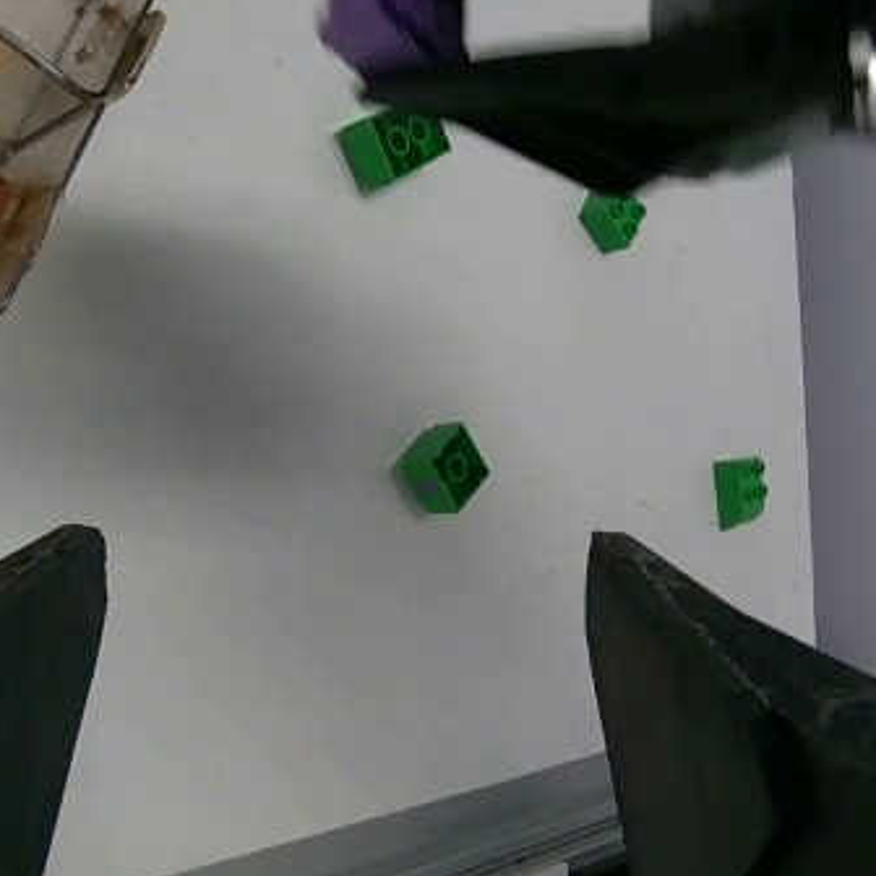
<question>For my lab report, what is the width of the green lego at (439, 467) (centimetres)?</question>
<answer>approx. 4.0 cm</answer>
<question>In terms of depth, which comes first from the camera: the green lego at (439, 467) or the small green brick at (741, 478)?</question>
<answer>the green lego</answer>
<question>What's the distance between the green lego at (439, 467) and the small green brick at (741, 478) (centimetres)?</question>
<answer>approx. 29.9 cm</answer>
